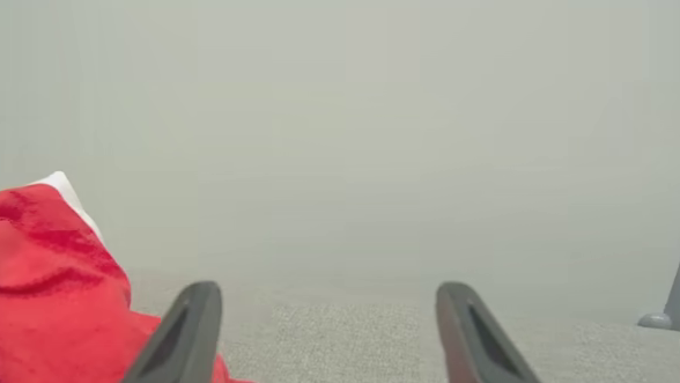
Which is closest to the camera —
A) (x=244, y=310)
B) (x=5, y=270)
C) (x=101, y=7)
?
(x=5, y=270)

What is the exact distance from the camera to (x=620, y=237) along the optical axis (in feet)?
2.219

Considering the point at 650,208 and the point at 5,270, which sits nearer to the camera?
the point at 5,270

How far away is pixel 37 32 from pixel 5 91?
0.329ft

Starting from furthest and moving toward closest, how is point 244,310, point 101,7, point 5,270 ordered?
point 101,7
point 244,310
point 5,270

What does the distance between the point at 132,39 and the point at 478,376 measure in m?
0.737

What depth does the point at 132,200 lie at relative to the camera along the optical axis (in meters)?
0.794

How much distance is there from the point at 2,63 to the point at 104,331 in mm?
687

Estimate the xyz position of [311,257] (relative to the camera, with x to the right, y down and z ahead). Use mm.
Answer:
(-38, 90, 764)

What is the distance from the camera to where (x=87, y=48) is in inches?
29.24

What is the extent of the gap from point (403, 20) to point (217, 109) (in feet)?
0.821

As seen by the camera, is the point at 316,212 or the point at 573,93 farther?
the point at 316,212

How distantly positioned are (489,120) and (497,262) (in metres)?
0.178

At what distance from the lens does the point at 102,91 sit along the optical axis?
2.483ft

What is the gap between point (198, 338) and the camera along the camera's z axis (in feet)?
0.294

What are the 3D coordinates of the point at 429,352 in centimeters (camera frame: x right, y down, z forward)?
(5.9, 10.7, 36.7)

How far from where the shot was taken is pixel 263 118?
723 mm

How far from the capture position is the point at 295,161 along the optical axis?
0.731 meters

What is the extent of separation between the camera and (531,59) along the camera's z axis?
64.4 centimetres

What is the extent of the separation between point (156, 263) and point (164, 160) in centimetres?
15.5

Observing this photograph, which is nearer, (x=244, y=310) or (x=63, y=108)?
(x=244, y=310)

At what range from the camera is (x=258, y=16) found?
2.267 feet

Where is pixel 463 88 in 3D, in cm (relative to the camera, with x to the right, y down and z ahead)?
(14.1, -11.6, 66.6)
